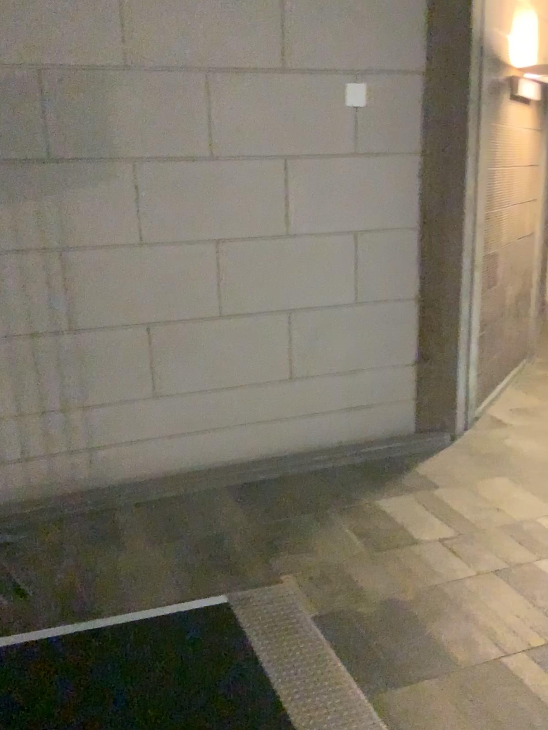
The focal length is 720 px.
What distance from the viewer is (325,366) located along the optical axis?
4.09 meters

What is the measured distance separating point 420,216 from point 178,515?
2.10 meters

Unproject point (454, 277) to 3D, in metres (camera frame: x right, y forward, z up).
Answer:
(1.01, 4.03, 0.49)

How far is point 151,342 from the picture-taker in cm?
372

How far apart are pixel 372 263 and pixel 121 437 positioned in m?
1.67

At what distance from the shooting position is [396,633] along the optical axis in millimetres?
2514

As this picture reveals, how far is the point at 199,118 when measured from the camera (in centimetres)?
352

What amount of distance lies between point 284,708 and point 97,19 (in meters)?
2.93

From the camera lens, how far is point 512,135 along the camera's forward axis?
4.86 m

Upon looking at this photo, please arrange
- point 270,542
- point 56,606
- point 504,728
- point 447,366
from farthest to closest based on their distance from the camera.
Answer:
point 447,366
point 270,542
point 56,606
point 504,728

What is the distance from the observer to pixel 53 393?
3609 millimetres

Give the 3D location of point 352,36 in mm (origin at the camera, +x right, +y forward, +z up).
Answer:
(401, 3685, 1681)

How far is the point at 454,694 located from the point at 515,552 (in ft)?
3.11

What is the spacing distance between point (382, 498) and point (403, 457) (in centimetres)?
53

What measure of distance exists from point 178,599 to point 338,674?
72 centimetres

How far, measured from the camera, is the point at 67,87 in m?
3.29

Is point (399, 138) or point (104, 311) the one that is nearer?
point (104, 311)

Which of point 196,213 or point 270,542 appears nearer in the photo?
point 270,542

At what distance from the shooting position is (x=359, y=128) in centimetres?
381

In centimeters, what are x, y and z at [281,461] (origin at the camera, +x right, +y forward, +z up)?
(4, 404, -54)

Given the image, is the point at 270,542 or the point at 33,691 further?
the point at 270,542

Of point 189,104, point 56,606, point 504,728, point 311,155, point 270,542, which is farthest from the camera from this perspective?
point 311,155

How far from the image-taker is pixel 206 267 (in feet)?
12.2
